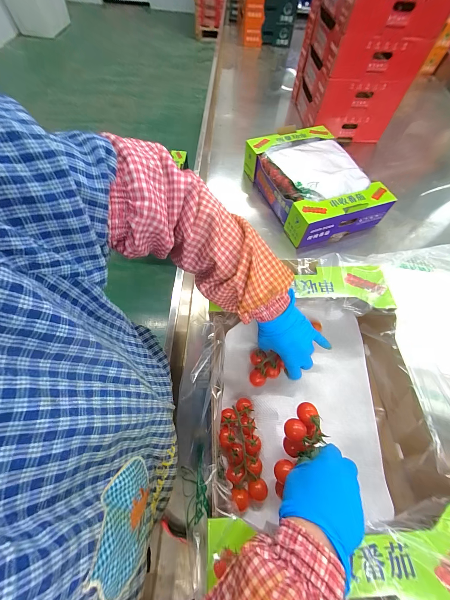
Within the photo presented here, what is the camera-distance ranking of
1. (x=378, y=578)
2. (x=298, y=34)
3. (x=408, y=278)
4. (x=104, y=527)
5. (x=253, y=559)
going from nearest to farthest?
(x=104, y=527) → (x=253, y=559) → (x=378, y=578) → (x=408, y=278) → (x=298, y=34)

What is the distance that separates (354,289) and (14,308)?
1.364ft

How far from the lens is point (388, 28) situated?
27.13 inches

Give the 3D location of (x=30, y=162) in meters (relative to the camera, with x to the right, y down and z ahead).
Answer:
(-0.120, -0.085, 0.146)

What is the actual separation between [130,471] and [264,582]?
4.80 inches

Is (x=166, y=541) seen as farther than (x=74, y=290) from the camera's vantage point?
Yes

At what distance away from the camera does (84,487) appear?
0.547ft

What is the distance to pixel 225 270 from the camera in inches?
11.27

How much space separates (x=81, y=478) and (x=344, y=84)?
3.938ft

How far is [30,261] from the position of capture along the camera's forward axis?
0.498 ft

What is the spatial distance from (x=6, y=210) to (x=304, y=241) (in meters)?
0.67

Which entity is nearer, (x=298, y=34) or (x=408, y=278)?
(x=408, y=278)

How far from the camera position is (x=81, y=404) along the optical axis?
0.16 metres

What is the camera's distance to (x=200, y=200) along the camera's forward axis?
0.27 m

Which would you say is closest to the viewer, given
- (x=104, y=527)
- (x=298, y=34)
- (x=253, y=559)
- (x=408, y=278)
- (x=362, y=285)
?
(x=104, y=527)

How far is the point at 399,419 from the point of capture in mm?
353

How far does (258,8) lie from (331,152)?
1.32 meters

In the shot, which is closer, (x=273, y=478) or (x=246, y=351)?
(x=273, y=478)

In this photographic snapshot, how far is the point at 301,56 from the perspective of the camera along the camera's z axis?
3.298 feet

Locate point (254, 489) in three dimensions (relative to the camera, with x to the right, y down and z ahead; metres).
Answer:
(0.039, 0.244, 0.318)

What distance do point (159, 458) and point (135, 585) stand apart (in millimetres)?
86

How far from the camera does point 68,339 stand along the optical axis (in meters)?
0.16

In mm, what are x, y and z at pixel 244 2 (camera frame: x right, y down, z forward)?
(115, -1744, 1357)
